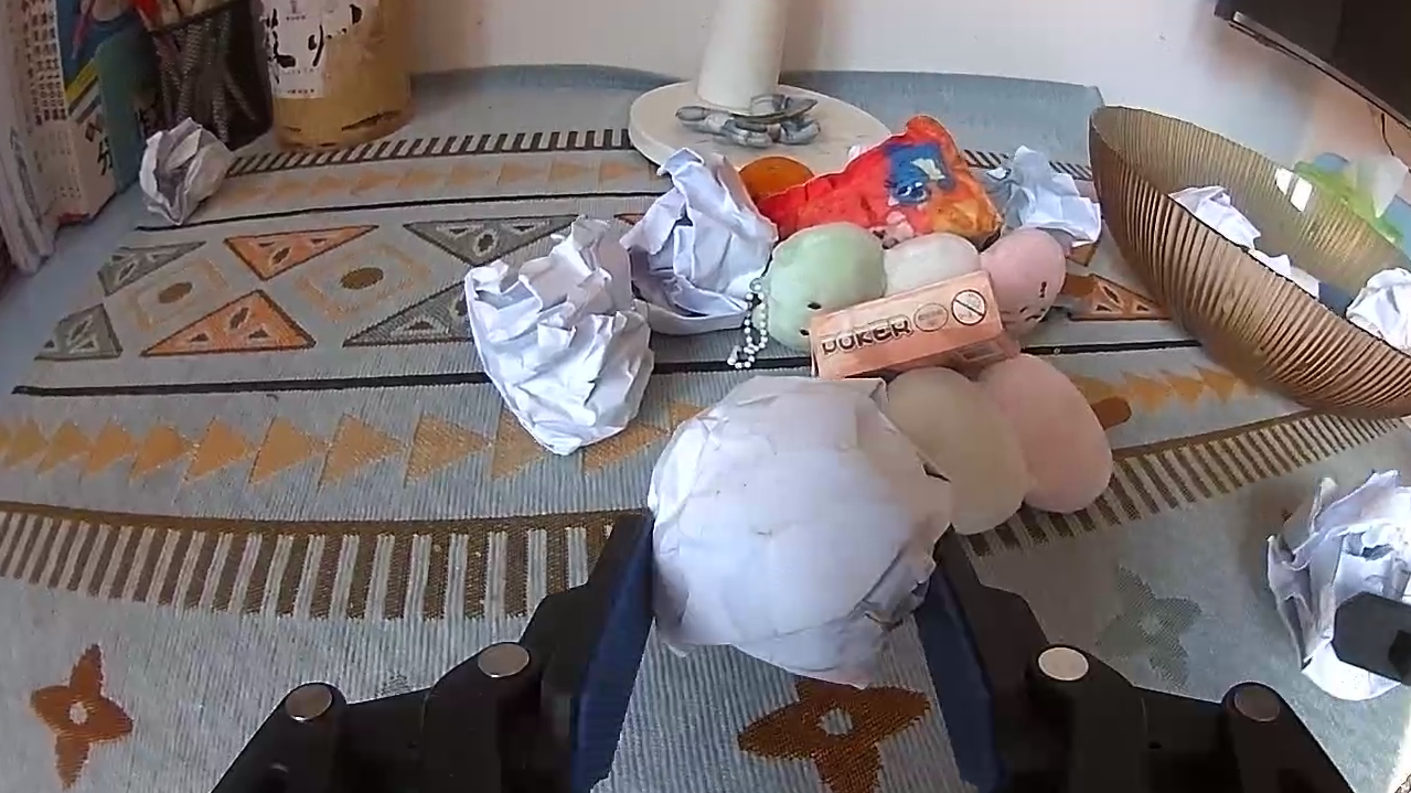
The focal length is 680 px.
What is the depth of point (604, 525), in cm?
17.4
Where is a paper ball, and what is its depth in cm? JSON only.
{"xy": [798, 515], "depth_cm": 9.6}
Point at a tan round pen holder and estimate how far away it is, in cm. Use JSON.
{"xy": [332, 7], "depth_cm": 27.9}
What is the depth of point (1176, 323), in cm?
31.2
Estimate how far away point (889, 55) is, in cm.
48.1
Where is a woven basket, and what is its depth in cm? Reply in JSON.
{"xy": [1252, 315], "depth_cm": 22.6}
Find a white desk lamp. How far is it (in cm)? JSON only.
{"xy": [743, 56], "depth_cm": 37.8}
